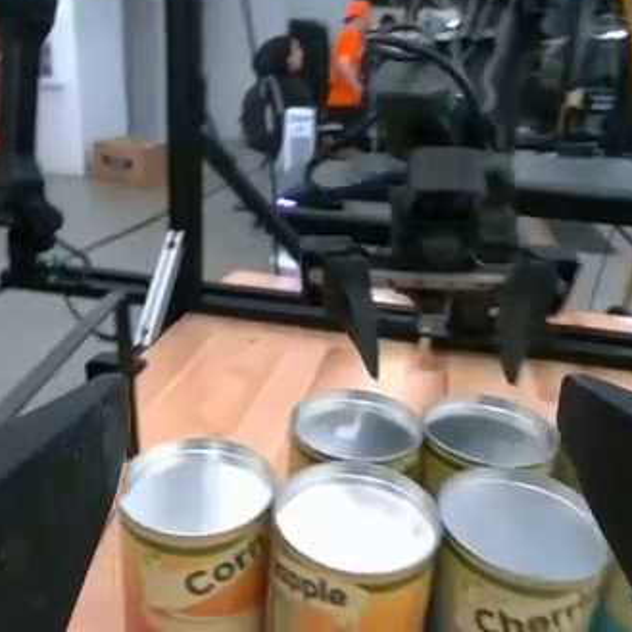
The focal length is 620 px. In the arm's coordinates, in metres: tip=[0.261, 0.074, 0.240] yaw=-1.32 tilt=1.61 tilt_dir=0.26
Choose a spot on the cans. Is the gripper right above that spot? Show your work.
Cans: at (358, 534)
Going straight down, the gripper lands: below the image
Gap right in the image ≈ 0.022 m
Gap up in the image ≈ 0.105 m
Image right, in the arm's axes = (cos(yaw), sin(yaw)) = (cos(-1.32), sin(-1.32)) = (0.248, -0.969)
Image up, in the arm's axes = (-sin(yaw), cos(yaw)) = (0.969, 0.248)
Move = gap right × image right + gap up × image up = 0.022 × (0.248, -0.969) + 0.105 × (0.969, 0.248) = (0.107, 0.005) m
New position = tip + move = (0.261, 0.074) + (0.107, 0.005) = (0.368, 0.079) m
Length of the move = √(0.107² + 0.005²) = 0.107 m
Lined up (within 0.02 m)? 0.107 ≥ 0.02, so no
